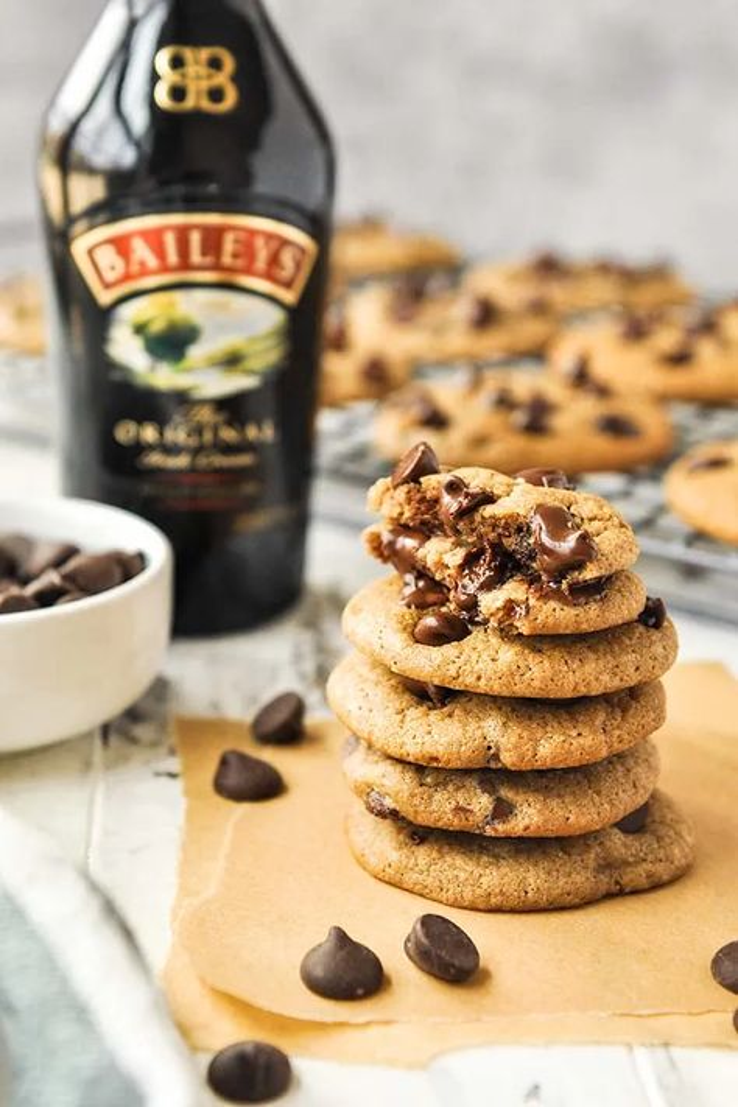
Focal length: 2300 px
Is the chocolate chip cookie at <525, 861> less than 30 centimeters away from where the picture was taken? no
Is the bottle label at <200, 355> less than 100 centimeters away from where the picture was taken? yes
Is the stack of cookies less than 50 centimeters away from where the picture was taken? yes
Is the top cookie broken open less than 67 centimeters away from where the picture was taken? yes
Is the chocolate chip on paper at <341, 969> less than 50 centimeters away from where the picture was taken? yes
Is the surface at <542, 749> less than 100 centimeters away from where the picture was taken? yes
